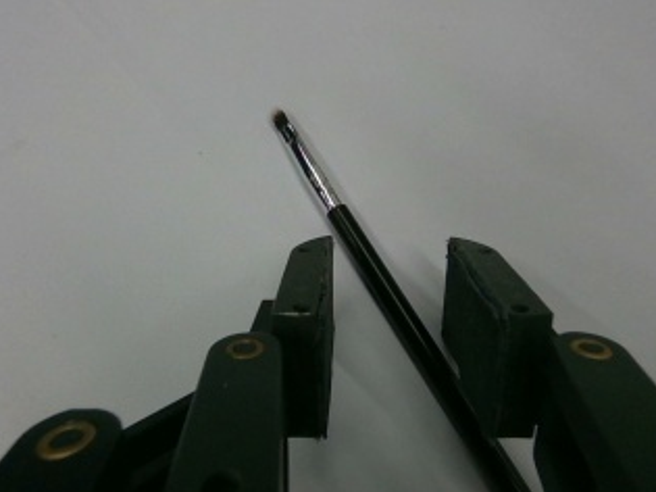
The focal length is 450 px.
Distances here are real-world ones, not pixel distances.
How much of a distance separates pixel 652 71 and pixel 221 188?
0.134m

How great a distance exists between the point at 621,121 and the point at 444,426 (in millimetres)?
101

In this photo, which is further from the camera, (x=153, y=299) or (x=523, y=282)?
(x=153, y=299)

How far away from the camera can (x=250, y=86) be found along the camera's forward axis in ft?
0.453

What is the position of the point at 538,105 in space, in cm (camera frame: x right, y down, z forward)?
(6.2, -4.2, 13.1)

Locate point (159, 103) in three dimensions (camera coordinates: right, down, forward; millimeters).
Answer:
(-50, -42, 137)

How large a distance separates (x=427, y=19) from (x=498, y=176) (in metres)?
0.061

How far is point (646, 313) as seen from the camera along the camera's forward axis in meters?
0.106

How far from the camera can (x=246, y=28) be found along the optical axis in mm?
147

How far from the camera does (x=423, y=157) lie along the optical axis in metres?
0.126

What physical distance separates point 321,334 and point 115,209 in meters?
0.081

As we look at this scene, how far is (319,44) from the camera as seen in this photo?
14.3 cm

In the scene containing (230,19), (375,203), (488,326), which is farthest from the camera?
(230,19)

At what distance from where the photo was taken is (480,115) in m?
0.130

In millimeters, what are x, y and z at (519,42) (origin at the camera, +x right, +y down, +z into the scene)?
(61, -64, 140)

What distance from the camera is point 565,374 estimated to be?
0.200 feet

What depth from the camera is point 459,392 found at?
102mm

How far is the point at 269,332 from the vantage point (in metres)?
0.070

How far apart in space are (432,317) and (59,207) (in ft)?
0.338

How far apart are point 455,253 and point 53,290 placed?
0.099 metres

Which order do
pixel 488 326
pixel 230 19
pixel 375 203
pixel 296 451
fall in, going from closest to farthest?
pixel 488 326 → pixel 296 451 → pixel 375 203 → pixel 230 19

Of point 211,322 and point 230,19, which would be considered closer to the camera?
point 211,322

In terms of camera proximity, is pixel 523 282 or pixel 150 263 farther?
pixel 150 263
